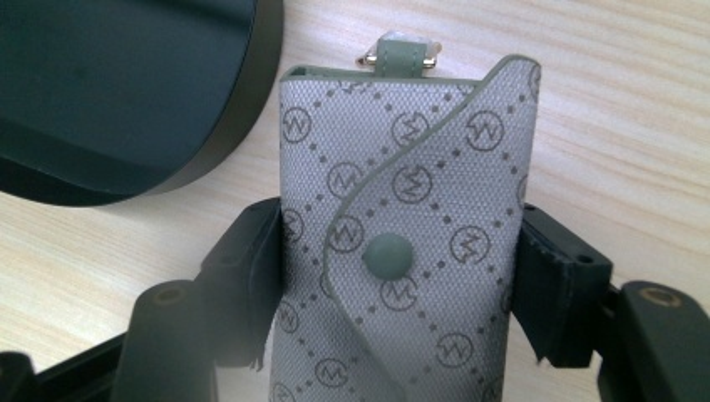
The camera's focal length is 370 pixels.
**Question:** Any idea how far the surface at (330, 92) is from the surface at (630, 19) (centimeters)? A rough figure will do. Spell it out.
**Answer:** Thirteen centimetres

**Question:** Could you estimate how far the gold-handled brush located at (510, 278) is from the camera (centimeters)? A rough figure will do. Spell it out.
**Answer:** Not visible

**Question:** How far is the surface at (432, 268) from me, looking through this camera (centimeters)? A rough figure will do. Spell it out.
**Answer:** Eight centimetres

